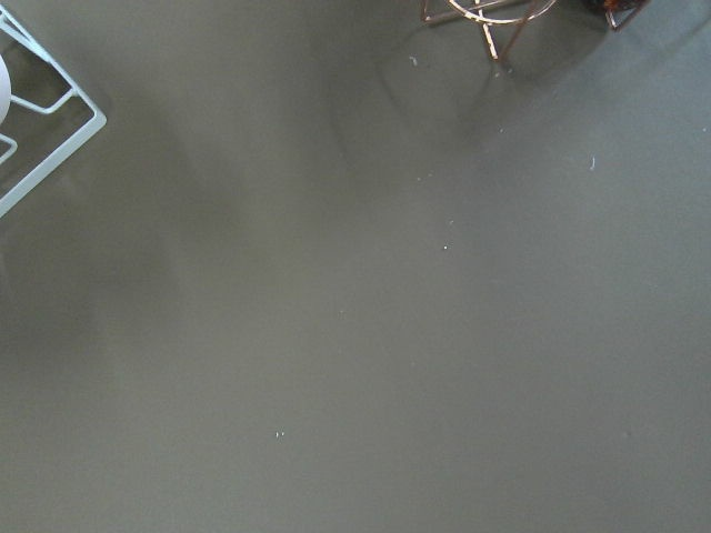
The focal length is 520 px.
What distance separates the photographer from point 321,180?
368 millimetres

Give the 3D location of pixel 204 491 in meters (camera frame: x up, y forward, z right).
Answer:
(-0.153, 0.357, -0.104)

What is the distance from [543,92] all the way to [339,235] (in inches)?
7.05

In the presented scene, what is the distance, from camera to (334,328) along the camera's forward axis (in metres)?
0.362

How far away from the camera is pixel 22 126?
371mm

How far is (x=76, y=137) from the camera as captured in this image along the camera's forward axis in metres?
0.364

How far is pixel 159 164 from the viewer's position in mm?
371

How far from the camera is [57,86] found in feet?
1.219

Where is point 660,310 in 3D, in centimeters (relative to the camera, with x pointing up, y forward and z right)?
(-2.8, 36.0, 21.2)

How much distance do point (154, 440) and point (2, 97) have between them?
0.770 feet

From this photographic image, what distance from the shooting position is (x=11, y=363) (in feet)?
1.194

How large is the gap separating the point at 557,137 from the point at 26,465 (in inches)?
17.34

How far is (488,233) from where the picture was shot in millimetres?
365

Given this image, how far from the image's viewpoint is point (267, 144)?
370 millimetres

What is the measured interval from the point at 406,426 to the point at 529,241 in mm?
156

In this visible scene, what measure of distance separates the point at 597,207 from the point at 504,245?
71 millimetres

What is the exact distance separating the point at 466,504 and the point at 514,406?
0.245ft

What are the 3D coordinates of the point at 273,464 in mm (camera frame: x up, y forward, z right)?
(-135, 357, -57)
